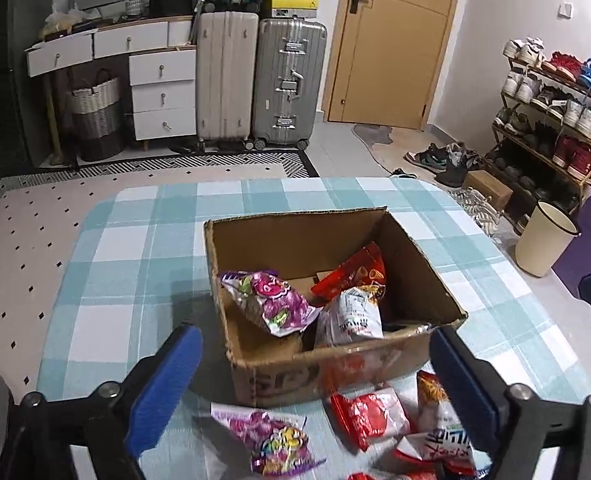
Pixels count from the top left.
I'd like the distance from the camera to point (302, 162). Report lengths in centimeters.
205.0 centimeters

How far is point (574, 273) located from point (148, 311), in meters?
1.988 meters

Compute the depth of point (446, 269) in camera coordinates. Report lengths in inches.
20.0 inches

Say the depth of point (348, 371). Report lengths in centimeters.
26.7 centimeters

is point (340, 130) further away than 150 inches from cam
no

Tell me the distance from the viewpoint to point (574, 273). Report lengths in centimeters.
121.8 centimeters

